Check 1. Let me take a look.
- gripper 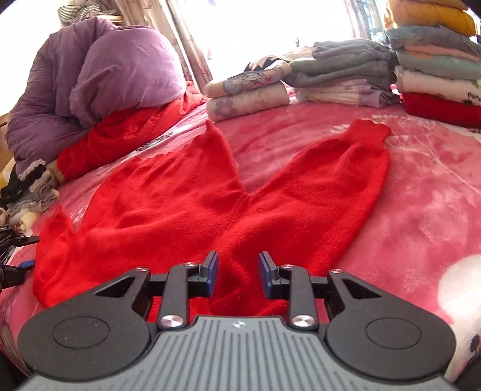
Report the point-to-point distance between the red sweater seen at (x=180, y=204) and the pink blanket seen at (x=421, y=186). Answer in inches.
roughly 11.1 inches
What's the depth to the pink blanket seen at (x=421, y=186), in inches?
roughly 7.0 inches
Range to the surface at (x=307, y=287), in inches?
roughly 3.1 inches
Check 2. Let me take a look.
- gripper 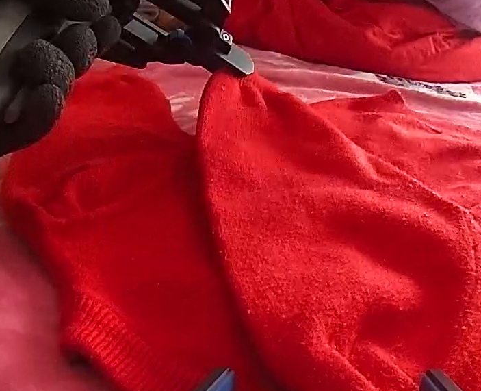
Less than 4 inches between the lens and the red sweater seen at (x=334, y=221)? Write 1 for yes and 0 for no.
0
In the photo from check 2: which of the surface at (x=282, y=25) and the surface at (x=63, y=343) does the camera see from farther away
the surface at (x=282, y=25)
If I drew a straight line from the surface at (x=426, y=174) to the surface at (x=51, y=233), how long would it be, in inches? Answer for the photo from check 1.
roughly 25.1 inches
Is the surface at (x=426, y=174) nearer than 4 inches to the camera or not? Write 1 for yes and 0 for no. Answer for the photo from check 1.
0
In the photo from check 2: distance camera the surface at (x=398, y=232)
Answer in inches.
roughly 8.5 inches
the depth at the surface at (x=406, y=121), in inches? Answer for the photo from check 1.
roughly 11.0 inches
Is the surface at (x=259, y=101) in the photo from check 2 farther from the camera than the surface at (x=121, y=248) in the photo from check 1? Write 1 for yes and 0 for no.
1
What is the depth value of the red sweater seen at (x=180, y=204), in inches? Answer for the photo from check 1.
roughly 10.7 inches
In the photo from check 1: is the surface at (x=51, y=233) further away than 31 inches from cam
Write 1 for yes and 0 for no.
0
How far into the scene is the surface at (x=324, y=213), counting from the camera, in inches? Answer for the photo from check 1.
roughly 7.6 inches
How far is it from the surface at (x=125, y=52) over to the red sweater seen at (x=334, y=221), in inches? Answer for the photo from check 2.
roughly 7.0 inches
